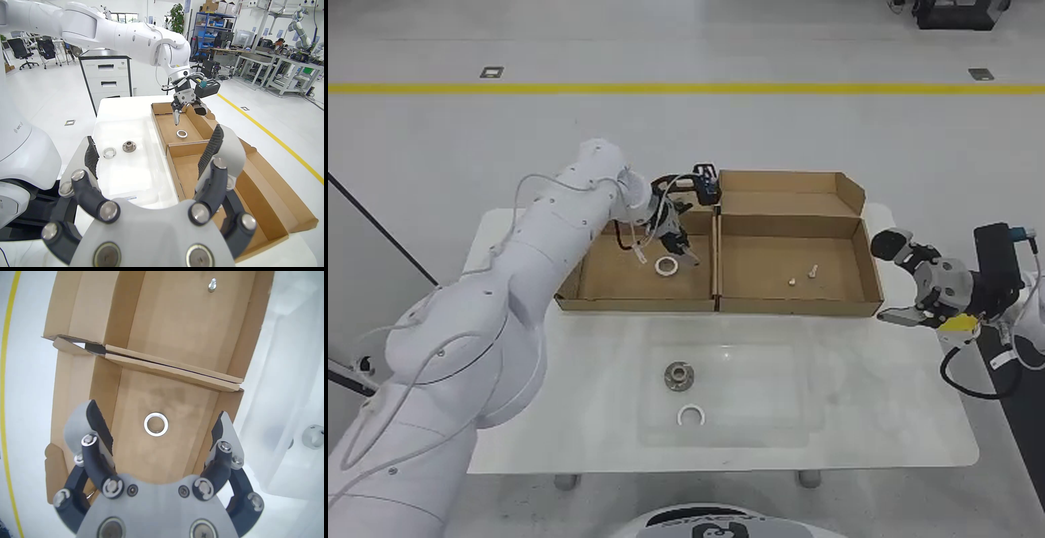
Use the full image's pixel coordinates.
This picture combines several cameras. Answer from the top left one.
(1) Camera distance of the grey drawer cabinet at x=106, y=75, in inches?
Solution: 40.6 in
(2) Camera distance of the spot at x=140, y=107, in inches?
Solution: 30.0 in
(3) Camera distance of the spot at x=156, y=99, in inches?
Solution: 33.5 in
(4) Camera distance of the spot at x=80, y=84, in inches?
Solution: 103.4 in
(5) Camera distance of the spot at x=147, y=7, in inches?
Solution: 181.5 in
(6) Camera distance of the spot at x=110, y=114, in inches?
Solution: 27.3 in
